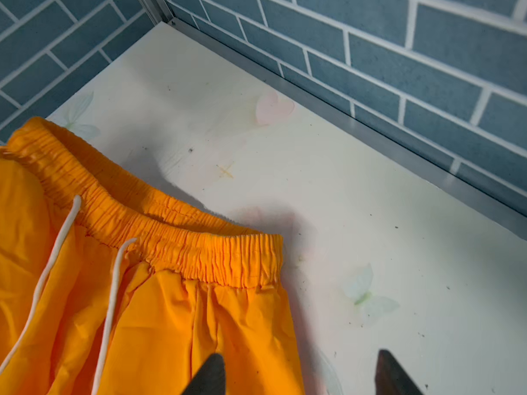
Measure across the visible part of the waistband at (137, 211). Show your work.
Real span ≈ 25.7 cm
Endpoints: (5, 146), (278, 282)
Apparent span = sqrt((278 - 5)^2 + (282 - 146)^2) = 305 px
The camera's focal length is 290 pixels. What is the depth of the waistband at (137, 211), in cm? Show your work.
Depth = focal length * real span / apparent span = 290 * 25.7 / 305 = 24.4 cm
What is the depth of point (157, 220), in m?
0.285
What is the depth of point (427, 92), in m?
0.238
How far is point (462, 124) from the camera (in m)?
0.234
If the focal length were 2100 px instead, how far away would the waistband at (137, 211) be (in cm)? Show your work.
Depth = focal length * real span / apparent span = 2100 * 25.7 / 305 = 177.0 cm
